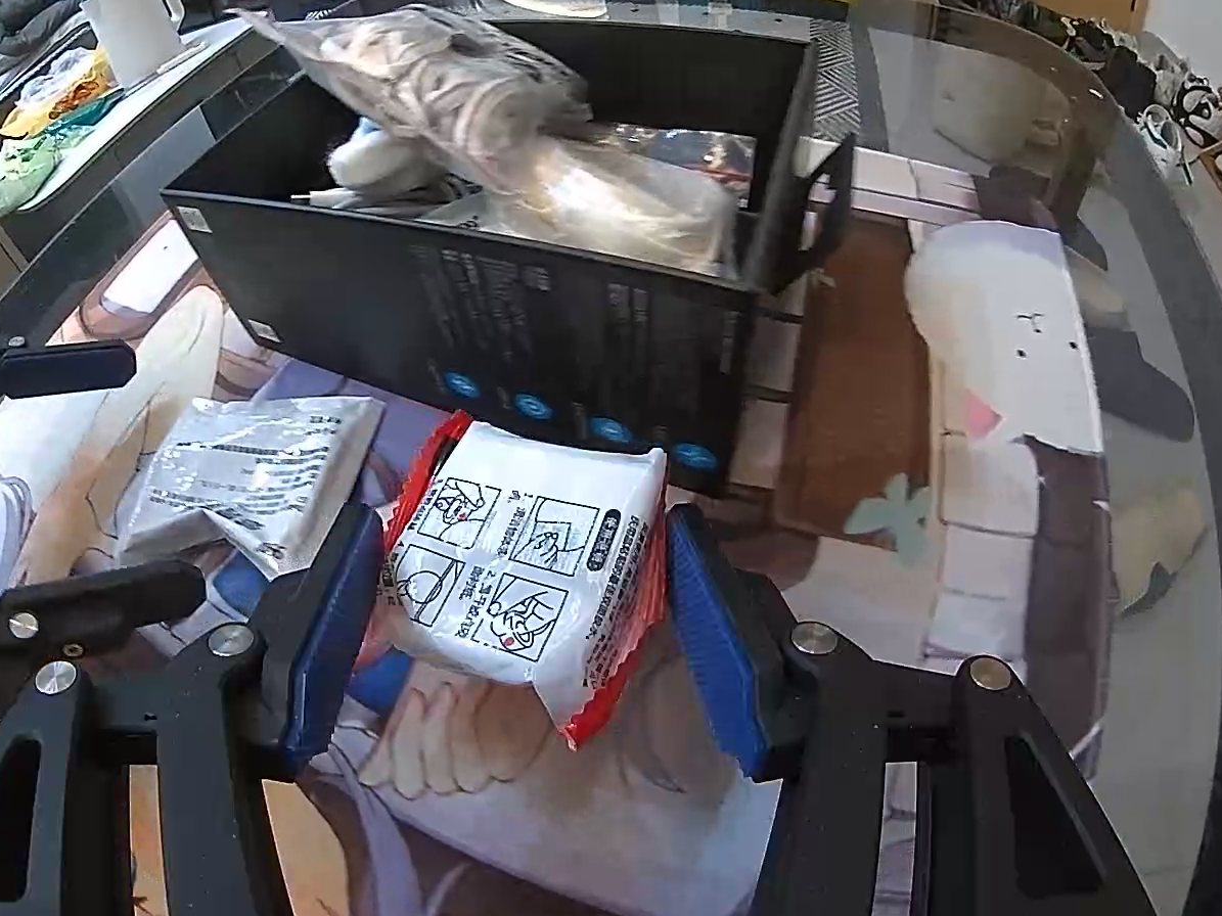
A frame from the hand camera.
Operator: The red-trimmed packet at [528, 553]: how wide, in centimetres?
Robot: 5.2
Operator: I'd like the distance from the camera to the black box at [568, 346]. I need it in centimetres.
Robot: 15.1
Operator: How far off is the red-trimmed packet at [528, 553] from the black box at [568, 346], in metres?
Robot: 0.063
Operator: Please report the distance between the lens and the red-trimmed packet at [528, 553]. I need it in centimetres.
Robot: 10.0
